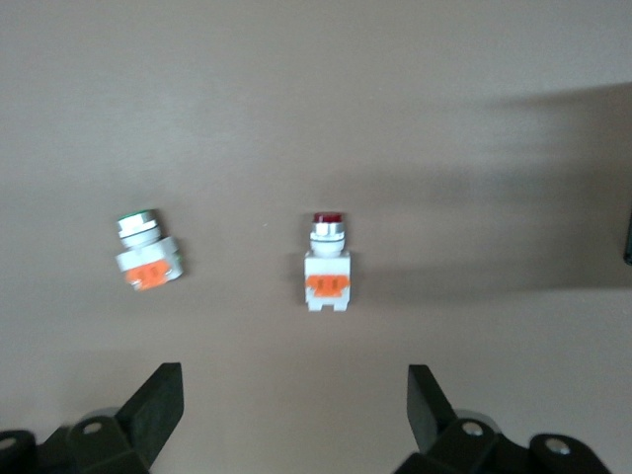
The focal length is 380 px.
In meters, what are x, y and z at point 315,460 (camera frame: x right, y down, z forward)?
(-0.004, 0.224, 0.388)

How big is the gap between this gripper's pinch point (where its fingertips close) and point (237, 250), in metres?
0.194

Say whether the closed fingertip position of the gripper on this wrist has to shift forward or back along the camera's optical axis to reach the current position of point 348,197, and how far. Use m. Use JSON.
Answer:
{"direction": "forward", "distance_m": 0.166}

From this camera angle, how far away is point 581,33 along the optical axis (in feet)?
0.991

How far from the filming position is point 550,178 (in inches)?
12.87

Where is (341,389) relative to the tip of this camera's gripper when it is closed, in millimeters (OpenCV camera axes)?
(32, 82, 206)

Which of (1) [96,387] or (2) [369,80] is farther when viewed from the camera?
(1) [96,387]

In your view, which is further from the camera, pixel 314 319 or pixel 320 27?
pixel 314 319

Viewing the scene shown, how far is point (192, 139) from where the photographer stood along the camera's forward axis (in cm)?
31.9

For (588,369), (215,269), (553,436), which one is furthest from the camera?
(588,369)

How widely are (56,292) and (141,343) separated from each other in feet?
0.291

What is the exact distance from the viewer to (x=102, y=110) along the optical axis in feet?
1.026

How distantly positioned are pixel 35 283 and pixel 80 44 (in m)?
0.212

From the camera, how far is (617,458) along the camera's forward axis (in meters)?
0.389

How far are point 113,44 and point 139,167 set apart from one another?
0.318 ft

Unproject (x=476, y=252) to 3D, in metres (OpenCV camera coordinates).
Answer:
(0.141, 0.010, 0.341)

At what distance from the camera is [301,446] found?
38.5 centimetres

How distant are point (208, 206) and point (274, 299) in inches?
3.98

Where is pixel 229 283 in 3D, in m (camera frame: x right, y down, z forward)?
(-0.081, 0.039, 0.347)

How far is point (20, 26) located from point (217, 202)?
202 millimetres

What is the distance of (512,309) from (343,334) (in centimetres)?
15.8

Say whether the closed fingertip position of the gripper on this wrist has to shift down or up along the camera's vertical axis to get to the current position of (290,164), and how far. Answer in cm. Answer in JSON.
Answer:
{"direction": "up", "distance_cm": 12.7}

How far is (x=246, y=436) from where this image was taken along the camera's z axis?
38.2 cm

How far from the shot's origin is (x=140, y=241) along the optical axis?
313mm

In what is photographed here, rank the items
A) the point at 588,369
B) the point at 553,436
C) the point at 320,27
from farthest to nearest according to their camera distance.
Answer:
the point at 588,369 > the point at 320,27 > the point at 553,436

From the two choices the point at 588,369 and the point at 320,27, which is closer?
the point at 320,27

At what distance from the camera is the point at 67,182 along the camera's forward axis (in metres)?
0.326
